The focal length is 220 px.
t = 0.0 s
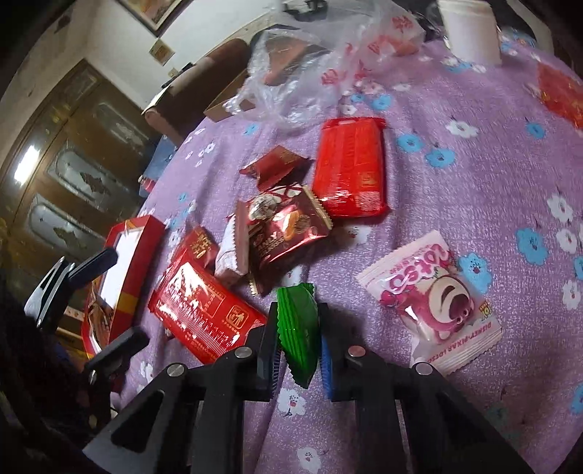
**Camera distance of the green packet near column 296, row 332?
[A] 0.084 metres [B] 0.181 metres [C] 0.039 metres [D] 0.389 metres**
A

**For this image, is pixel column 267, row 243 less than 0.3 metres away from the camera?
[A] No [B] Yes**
B

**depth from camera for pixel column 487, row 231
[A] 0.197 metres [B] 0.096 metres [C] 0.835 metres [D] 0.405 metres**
B

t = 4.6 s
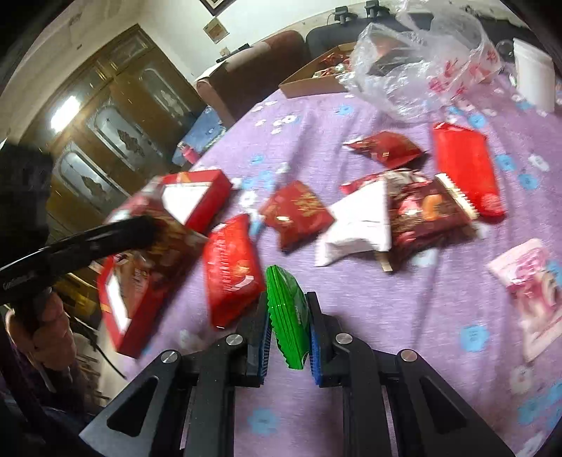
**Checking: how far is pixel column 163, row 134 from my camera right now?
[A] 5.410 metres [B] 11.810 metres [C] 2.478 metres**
C

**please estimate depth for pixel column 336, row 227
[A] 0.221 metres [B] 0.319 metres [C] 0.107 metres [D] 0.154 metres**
D

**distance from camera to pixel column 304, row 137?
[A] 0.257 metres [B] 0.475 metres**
A

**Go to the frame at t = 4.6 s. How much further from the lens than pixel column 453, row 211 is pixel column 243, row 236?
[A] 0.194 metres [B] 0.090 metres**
B

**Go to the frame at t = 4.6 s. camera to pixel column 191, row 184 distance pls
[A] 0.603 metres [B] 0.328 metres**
B

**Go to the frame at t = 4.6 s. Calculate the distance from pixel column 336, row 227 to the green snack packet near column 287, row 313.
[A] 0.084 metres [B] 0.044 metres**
A

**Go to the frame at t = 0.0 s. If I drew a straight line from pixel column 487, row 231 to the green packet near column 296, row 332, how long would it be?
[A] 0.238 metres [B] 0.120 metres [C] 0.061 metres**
B

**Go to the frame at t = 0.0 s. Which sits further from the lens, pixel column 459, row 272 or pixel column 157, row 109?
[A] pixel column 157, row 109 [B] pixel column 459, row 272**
A

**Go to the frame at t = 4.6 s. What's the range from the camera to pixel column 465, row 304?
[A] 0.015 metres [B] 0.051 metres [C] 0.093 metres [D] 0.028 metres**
C

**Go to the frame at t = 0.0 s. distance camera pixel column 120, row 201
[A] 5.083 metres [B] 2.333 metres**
B

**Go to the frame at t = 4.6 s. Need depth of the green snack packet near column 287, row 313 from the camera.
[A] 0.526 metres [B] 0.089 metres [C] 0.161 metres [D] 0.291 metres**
B

